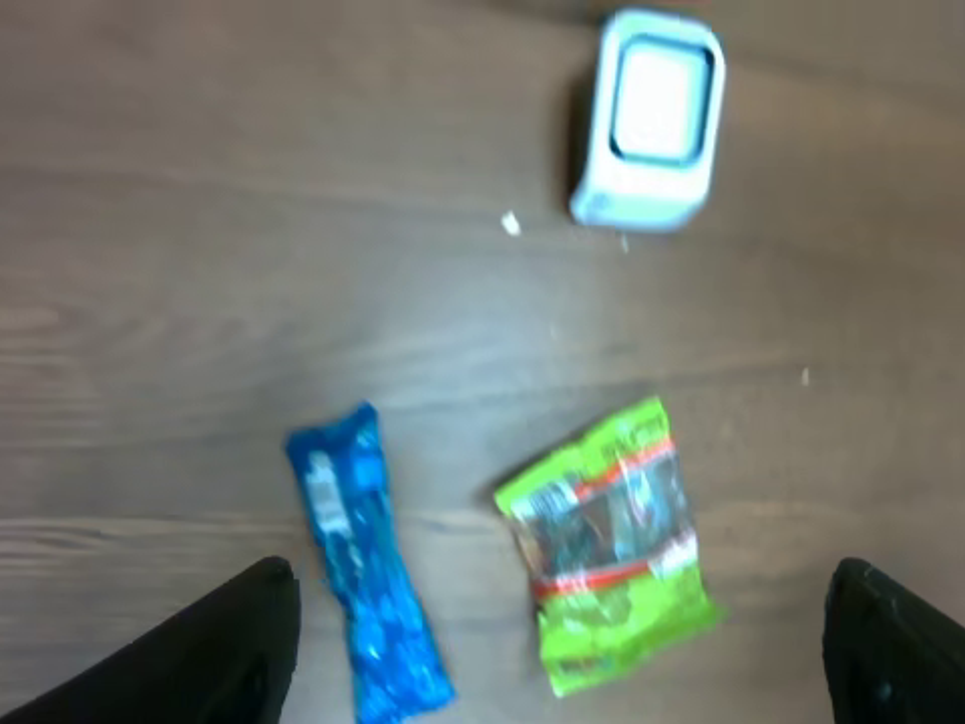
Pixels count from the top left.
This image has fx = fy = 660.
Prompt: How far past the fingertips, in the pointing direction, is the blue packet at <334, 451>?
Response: Looks like 26.7 centimetres.

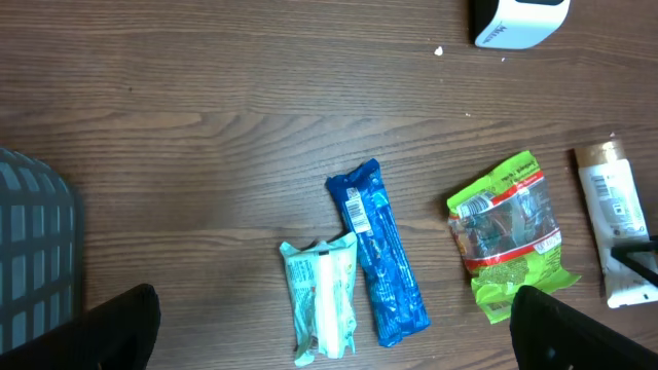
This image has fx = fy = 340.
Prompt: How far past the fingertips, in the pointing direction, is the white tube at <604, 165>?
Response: Looks like 29.5 centimetres.

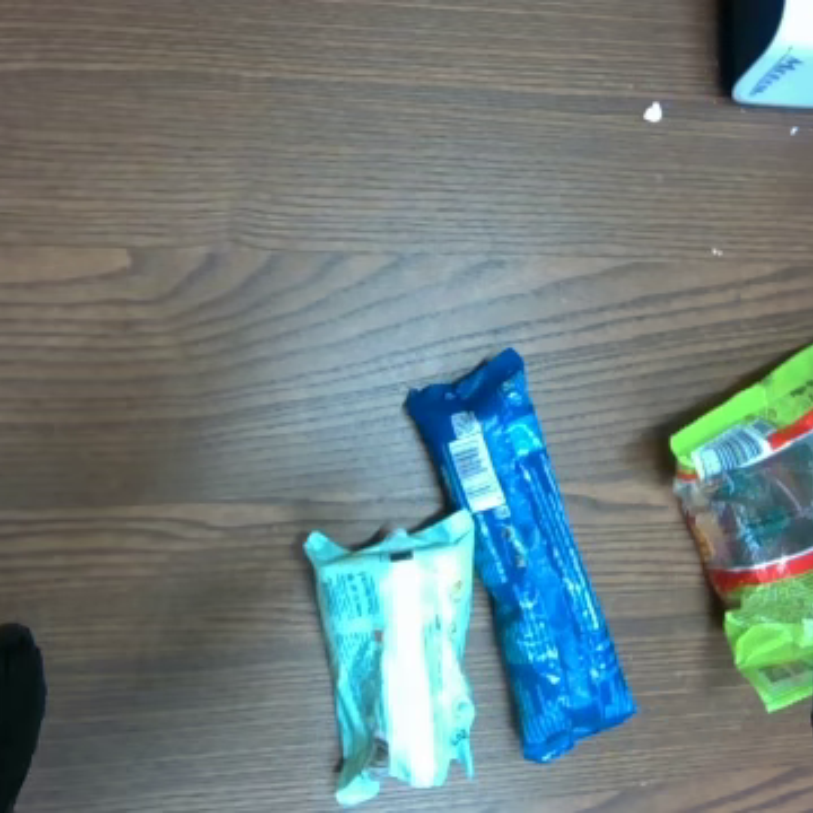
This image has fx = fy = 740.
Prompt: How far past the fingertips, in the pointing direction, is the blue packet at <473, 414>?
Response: Looks like 24.7 centimetres.

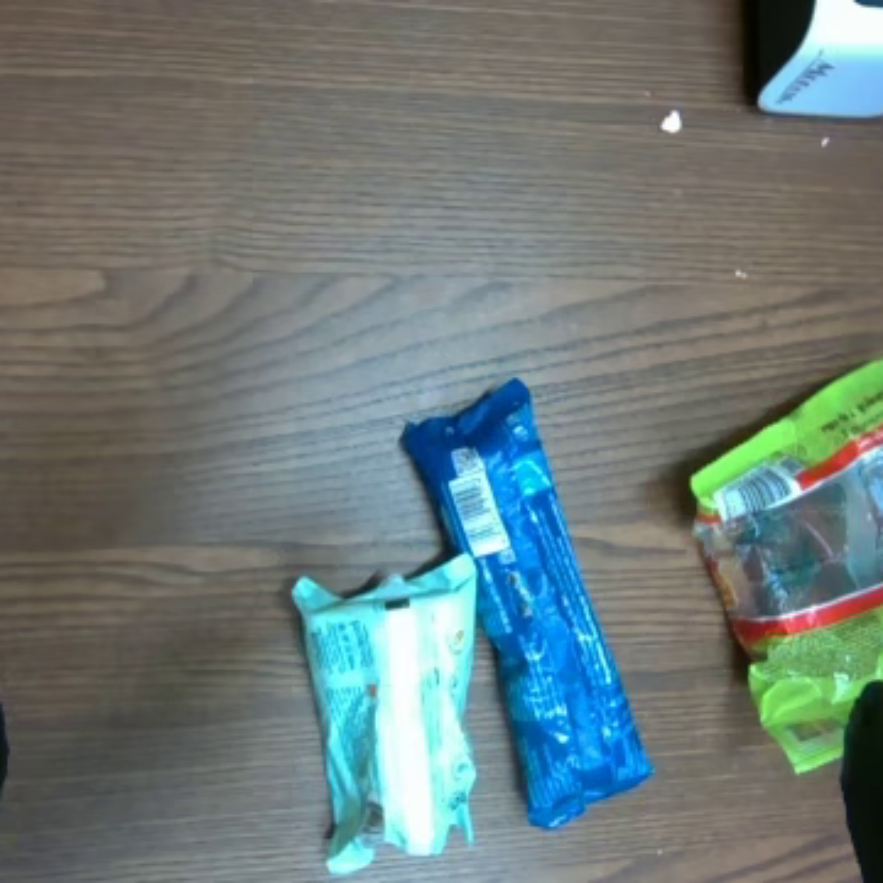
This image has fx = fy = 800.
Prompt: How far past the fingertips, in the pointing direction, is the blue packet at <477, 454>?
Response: Looks like 24.4 centimetres.

